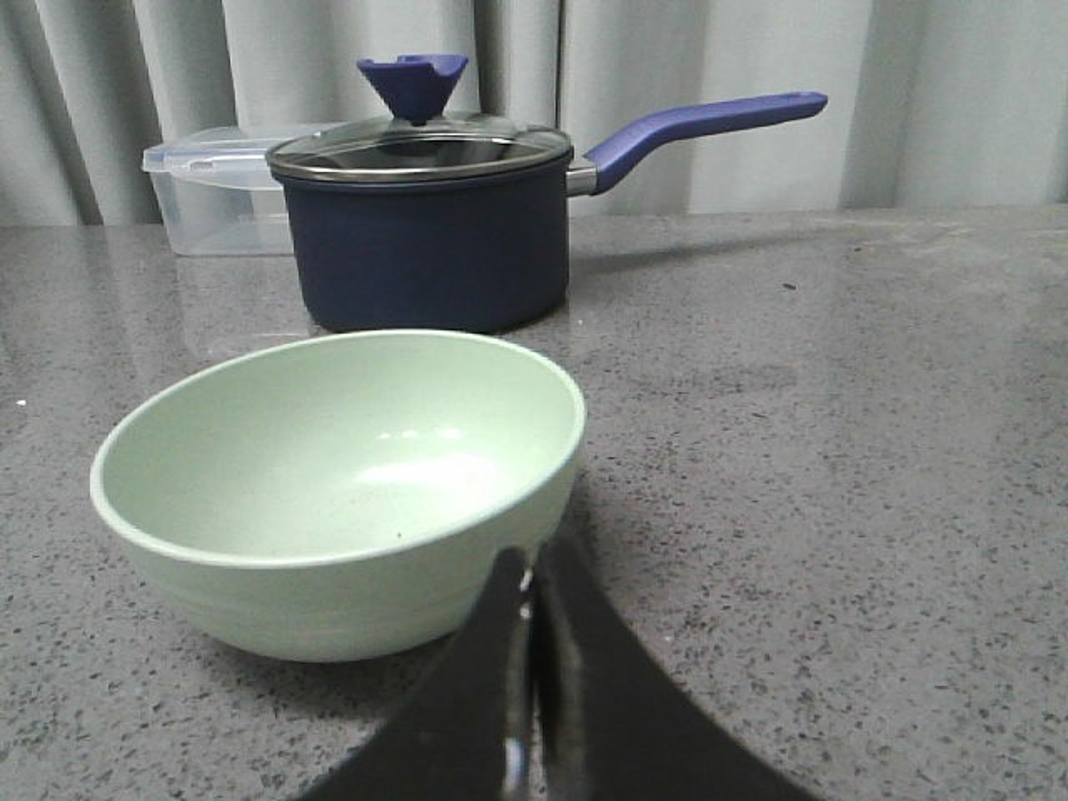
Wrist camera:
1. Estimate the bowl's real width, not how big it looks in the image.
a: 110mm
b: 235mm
a: 110mm
